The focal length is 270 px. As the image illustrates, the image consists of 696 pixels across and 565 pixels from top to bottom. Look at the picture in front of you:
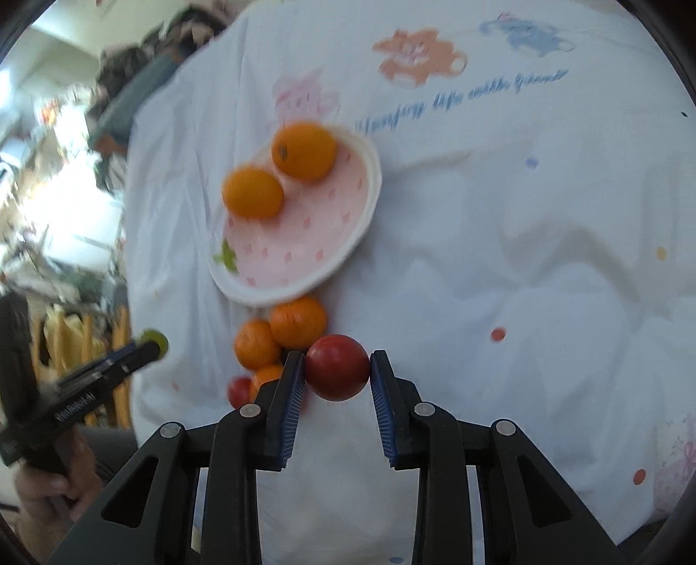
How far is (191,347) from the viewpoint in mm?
254

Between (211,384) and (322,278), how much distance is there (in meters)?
0.166

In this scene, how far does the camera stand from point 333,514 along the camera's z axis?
0.144 m

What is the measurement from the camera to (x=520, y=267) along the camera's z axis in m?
0.156

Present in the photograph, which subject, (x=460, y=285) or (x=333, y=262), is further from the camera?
(x=333, y=262)

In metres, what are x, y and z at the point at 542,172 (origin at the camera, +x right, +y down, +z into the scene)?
(0.148, -0.084, 0.156)

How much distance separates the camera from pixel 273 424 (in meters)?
0.071

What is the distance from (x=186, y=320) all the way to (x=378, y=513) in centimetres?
26.6

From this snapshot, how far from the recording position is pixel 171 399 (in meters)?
0.244

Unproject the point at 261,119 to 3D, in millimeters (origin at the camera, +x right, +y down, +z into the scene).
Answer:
(-119, -232, 323)

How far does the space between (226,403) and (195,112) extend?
529 mm

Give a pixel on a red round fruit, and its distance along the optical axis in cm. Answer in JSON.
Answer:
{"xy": [337, 367], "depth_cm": 11.5}

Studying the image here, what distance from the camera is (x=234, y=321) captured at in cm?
24.8

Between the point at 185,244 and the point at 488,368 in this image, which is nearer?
the point at 488,368

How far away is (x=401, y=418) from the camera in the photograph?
0.073m

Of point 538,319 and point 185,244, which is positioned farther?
point 185,244

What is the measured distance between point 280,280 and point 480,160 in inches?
7.75

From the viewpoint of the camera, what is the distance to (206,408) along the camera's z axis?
231 millimetres
